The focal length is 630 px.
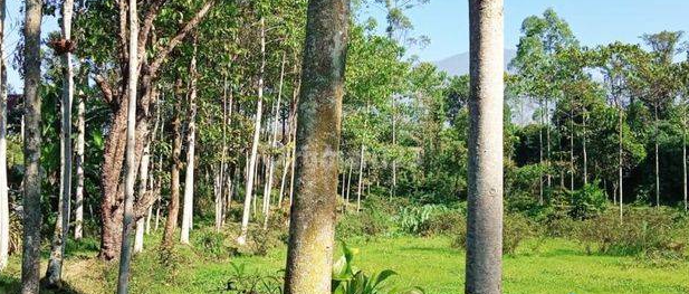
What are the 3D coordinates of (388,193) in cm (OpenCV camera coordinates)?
(316, 340, 4594)

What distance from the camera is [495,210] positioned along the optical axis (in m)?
3.18

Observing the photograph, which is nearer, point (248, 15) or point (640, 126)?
point (248, 15)

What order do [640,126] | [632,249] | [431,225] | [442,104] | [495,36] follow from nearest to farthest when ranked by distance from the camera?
[495,36], [632,249], [431,225], [640,126], [442,104]

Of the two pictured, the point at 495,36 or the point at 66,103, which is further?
the point at 66,103

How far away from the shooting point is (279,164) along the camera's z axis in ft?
142

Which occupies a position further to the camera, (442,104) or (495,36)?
(442,104)

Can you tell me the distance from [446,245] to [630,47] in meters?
15.1

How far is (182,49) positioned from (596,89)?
1051 inches

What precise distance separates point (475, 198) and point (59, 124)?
1858 cm

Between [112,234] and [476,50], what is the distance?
40.1ft

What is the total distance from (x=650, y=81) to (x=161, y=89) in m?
24.0

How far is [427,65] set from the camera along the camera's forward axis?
1785 inches

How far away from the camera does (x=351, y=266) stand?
6.21 metres

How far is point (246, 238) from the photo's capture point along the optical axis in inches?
846

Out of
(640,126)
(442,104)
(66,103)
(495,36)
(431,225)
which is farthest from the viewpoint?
(442,104)

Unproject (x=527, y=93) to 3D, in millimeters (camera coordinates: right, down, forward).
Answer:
(10709, -3131, 37212)

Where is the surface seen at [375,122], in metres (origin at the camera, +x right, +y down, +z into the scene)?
(1.78, -1.39, 36.13)

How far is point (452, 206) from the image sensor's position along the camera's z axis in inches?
1513

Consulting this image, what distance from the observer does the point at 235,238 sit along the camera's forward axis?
72.9 feet

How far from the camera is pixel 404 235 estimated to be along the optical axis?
2788cm

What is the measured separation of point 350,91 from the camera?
30.7 meters

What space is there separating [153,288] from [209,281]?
6.22ft
